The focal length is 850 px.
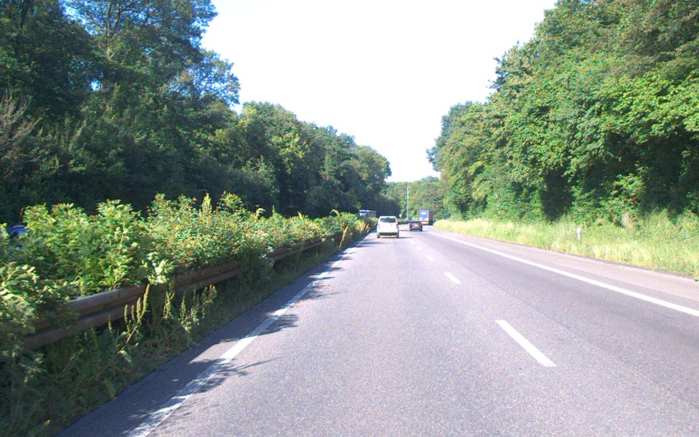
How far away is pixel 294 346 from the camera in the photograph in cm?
1010

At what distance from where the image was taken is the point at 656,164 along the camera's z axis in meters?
38.0

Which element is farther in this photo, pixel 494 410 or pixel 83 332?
pixel 83 332

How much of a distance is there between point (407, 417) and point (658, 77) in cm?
2566

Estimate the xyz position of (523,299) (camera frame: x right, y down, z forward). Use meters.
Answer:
(3.29, 1.47, 15.97)

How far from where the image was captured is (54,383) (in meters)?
6.61

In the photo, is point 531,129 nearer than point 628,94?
No

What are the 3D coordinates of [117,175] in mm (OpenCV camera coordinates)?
(-15198, -2714, 57203)

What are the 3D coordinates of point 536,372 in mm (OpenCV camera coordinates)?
(1845, 1460, 8348)

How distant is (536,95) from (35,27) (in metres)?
37.0

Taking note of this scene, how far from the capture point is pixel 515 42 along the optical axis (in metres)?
75.1

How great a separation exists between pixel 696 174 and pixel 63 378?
3118 centimetres

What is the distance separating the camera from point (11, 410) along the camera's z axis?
5870 mm

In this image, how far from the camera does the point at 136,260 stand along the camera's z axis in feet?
31.9

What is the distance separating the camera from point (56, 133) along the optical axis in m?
59.0

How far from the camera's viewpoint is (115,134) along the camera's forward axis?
60692 millimetres

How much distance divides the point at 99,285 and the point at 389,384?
3.32 meters

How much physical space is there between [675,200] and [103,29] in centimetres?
4319

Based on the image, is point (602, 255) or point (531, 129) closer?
point (602, 255)

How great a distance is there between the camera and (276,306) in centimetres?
1470

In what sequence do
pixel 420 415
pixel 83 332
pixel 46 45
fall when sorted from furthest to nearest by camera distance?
pixel 46 45
pixel 83 332
pixel 420 415

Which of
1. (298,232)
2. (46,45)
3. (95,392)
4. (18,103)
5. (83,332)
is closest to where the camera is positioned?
(95,392)

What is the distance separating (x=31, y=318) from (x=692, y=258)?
71.4ft
